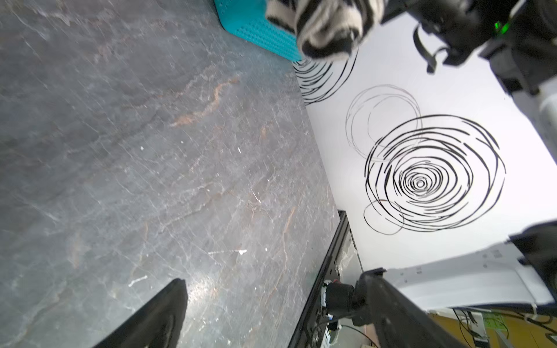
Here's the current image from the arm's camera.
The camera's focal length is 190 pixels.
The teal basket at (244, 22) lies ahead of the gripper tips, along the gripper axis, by 12.8 inches.
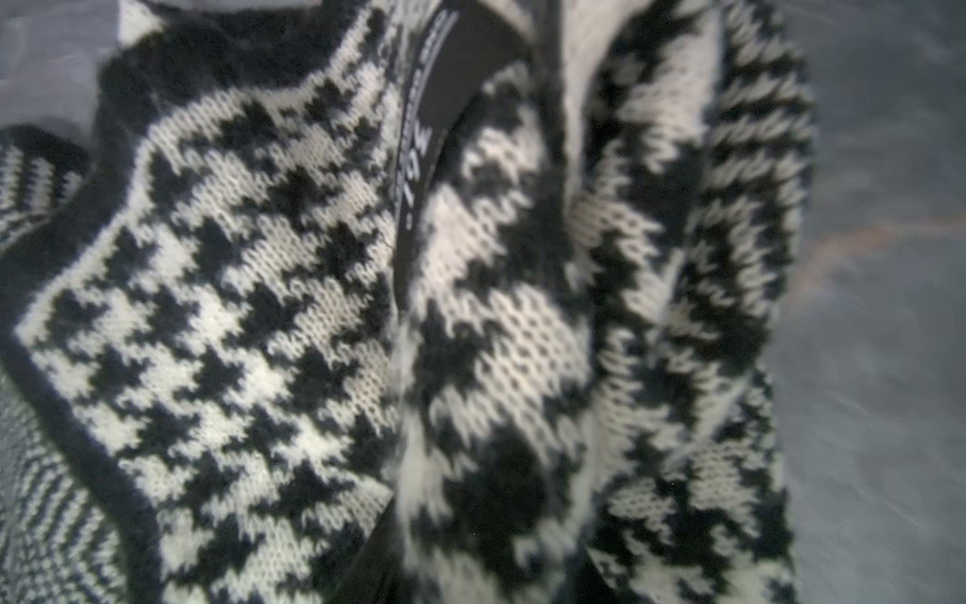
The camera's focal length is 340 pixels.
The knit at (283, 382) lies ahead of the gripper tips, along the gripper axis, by 1.4 inches.
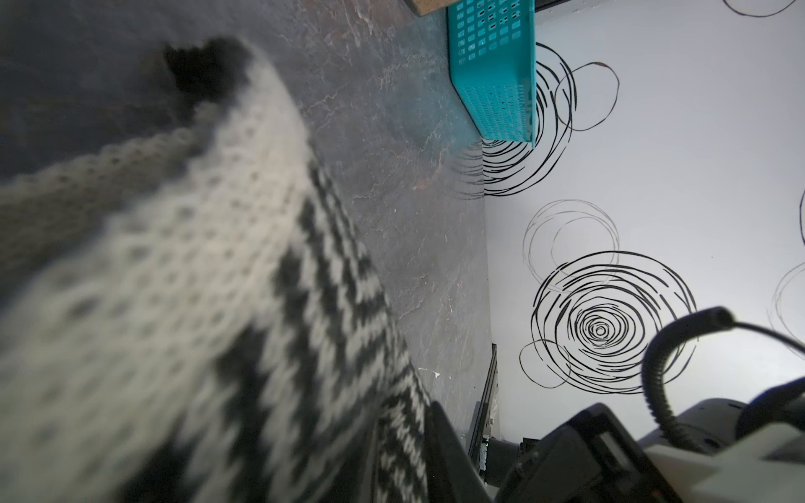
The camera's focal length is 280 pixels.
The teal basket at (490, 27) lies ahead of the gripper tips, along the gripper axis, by 13.9 inches.
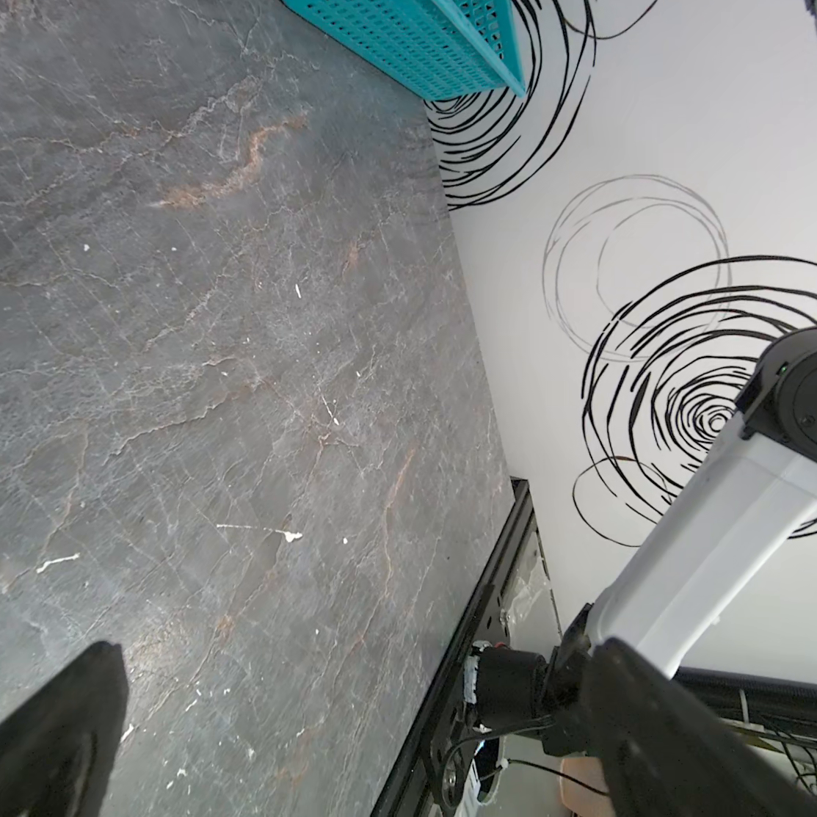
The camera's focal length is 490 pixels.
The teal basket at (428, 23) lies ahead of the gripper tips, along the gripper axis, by 15.6 inches.
